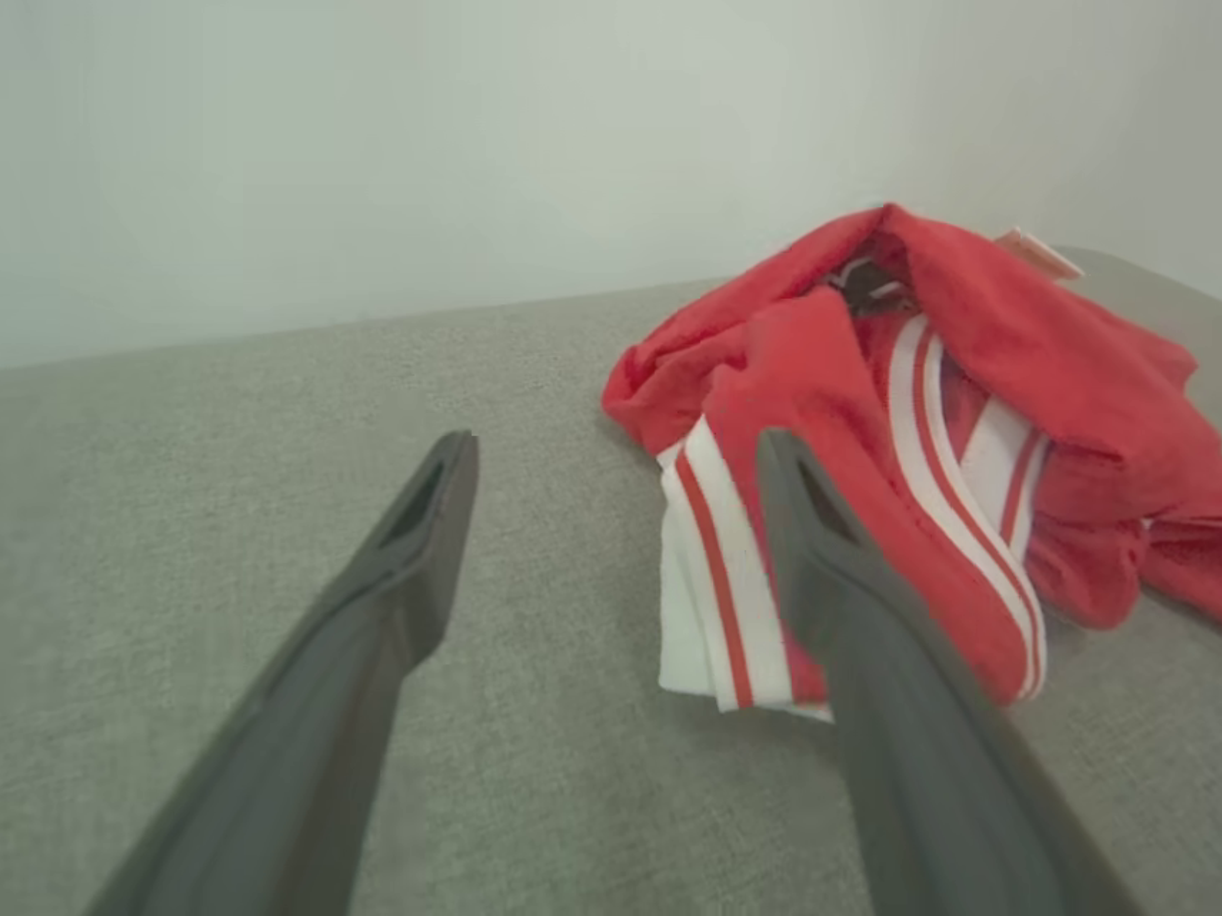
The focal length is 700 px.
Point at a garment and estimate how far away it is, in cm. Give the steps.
Pixel: (986, 406)
Edges: (939, 223), (1005, 702)
Span in pixels = √((1005 - 939)² + (702 - 223)²) = 484 px
Actual span ≈ 13.2 cm
Depth = focal length · actual span / span in pixels = 700 · 13.2 / 484 = 19.1 cm
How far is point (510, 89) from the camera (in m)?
0.48
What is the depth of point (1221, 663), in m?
0.20
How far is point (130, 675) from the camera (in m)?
0.17
